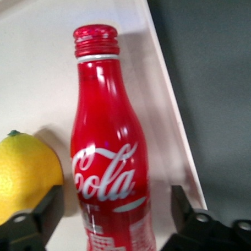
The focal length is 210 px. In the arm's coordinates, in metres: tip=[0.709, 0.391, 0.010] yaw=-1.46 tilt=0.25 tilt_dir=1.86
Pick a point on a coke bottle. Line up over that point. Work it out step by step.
Coke bottle: at (109, 168)
Spot straight below the gripper: (114, 192)
Error right in the picture ≈ 0.006 m (as if seen from straight overhead; perspective puts the point's pixel left of the landing spot)
Error up in the picture ≈ 0.028 m
Picture right, in the arm's axes = (cos(yaw), sin(yaw)) = (cos(-1.46), sin(-1.46)) = (0.111, -0.994)
Picture up, in the arm's axes = (-sin(yaw), cos(yaw)) = (0.994, 0.111)
Move = error right × picture right + error up × picture up = 0.006 × (0.111, -0.994) + 0.028 × (0.994, 0.111) = (0.028, -0.003) m
Goal = tip + move = (0.709, 0.391) + (0.028, -0.003) = (0.737, 0.388) m
Distance to move = √(0.028² + (-0.003)²) = 0.028 m
Lined up already (within 0.02 m)? 0.028 ≥ 0.02, so no
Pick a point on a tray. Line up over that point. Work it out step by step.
Tray: at (15, 69)
Spot straight below the gripper: (114, 192)
Error right in the picture ≈ -0.096 m
Error up in the picture ≈ 0.091 m
Picture right, in the arm's axes = (cos(yaw), sin(yaw)) = (cos(-1.46), sin(-1.46)) = (0.111, -0.994)
Picture up, in the arm's axes = (-sin(yaw), cos(yaw)) = (0.994, 0.111)
Move = error right × picture right + error up × picture up = -0.096 × (0.111, -0.994) + 0.091 × (0.994, 0.111) = (0.080, 0.106) m
Goal = tip + move = (0.709, 0.391) + (0.080, 0.106) = (0.789, 0.497) m
Distance to move = √(0.080² + 0.106²) = 0.133 m
Lined up already (within 0.02 m)? 0.133 ≥ 0.02, so no
